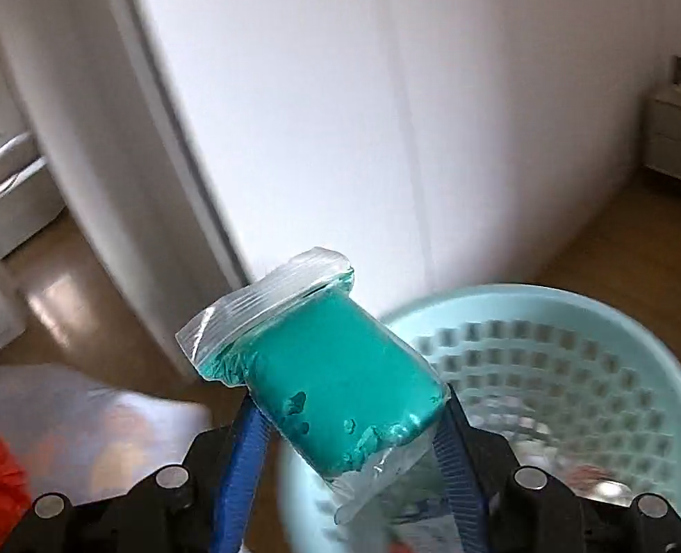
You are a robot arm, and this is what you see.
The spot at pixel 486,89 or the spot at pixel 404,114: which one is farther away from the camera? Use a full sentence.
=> Of the spot at pixel 486,89 and the spot at pixel 404,114, the camera is farther from the spot at pixel 486,89.
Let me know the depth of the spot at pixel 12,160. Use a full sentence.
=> From the viewpoint of this photo, the spot at pixel 12,160 is 128.3in away.
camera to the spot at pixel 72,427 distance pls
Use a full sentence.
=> Relative to the camera, the spot at pixel 72,427 sits at a depth of 10.9in.
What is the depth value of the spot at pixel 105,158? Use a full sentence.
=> The picture puts the spot at pixel 105,158 at a depth of 35.4in.
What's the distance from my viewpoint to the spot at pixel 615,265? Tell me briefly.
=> The spot at pixel 615,265 sits 47.2in from the camera.
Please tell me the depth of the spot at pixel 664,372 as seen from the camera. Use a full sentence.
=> Relative to the camera, the spot at pixel 664,372 sits at a depth of 8.5in.
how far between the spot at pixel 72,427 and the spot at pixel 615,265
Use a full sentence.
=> The distance from the spot at pixel 72,427 to the spot at pixel 615,265 is 57.3in.
